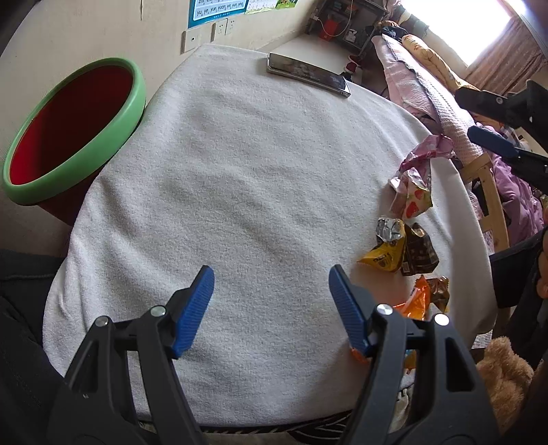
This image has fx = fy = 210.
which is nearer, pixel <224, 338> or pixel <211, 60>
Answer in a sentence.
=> Between pixel <224, 338> and pixel <211, 60>, the one that comes first in depth is pixel <224, 338>.
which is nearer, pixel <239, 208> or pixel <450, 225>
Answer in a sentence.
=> Between pixel <239, 208> and pixel <450, 225>, the one that comes first in depth is pixel <239, 208>.
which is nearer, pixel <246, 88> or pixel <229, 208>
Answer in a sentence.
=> Between pixel <246, 88> and pixel <229, 208>, the one that comes first in depth is pixel <229, 208>.
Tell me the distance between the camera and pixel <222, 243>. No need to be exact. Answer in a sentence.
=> Pixel <222, 243> is at a depth of 7 inches.
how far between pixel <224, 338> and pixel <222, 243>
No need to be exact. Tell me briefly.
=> Straight-line distance, pixel <224, 338> to pixel <222, 243>: 3 inches.
